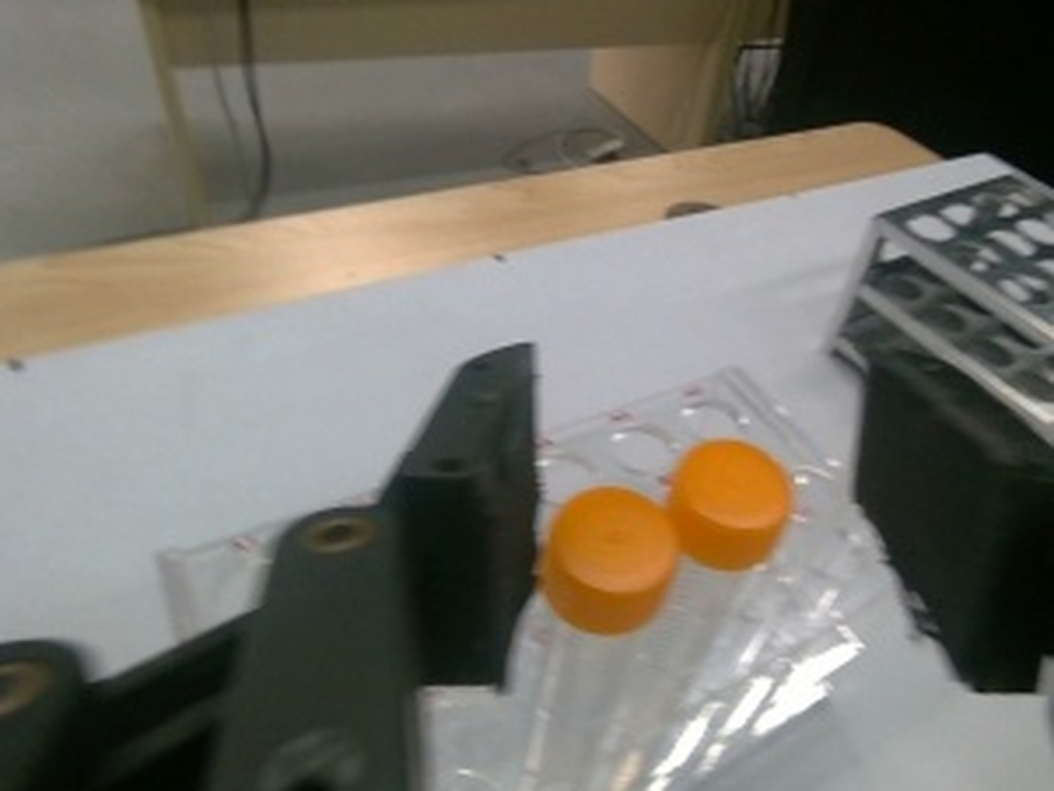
A grasp on the orange cap @ [611, 558] requires a jaw opening of about two centimetres.
Along the camera's viewing axis, the orange cap @ [611, 558] is eleven centimetres out.
